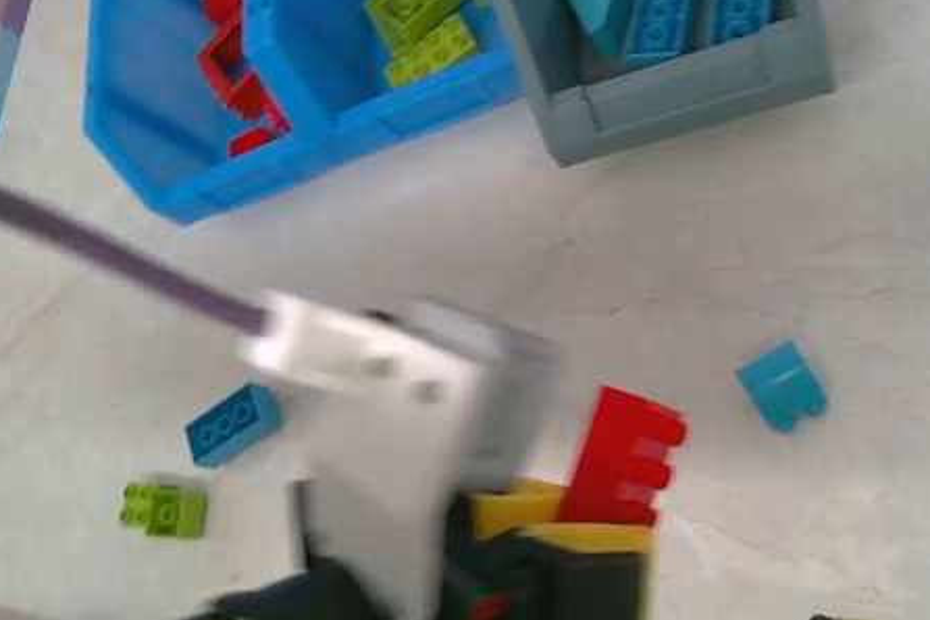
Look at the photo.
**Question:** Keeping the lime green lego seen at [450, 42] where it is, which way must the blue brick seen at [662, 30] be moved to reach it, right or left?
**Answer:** left

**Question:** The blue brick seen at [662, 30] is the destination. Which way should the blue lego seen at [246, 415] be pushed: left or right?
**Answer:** right

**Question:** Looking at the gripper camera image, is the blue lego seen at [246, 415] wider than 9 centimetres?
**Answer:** no

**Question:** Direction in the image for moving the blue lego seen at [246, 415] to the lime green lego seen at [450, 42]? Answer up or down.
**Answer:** up

